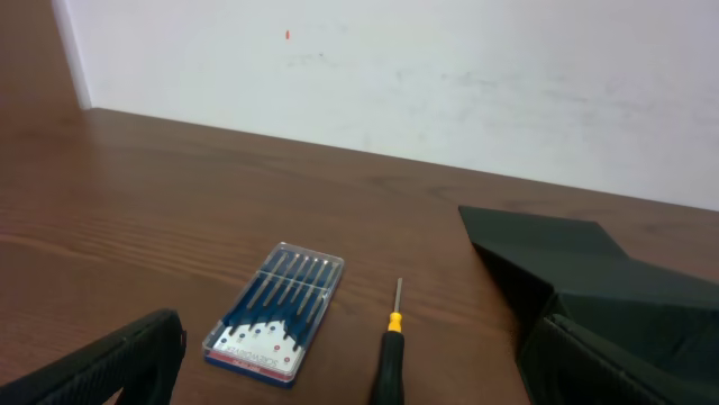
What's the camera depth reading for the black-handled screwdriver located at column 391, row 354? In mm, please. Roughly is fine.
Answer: 272mm
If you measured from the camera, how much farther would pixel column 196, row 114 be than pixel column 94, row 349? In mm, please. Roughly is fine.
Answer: 562mm
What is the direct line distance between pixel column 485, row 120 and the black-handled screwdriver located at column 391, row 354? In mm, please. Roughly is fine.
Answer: 413mm
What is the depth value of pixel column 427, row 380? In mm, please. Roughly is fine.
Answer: 272mm
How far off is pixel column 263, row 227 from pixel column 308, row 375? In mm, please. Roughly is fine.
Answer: 190mm
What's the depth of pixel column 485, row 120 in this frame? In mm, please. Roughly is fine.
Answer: 562mm
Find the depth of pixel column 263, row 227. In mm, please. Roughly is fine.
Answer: 411mm
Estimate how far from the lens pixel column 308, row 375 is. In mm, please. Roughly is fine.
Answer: 264mm
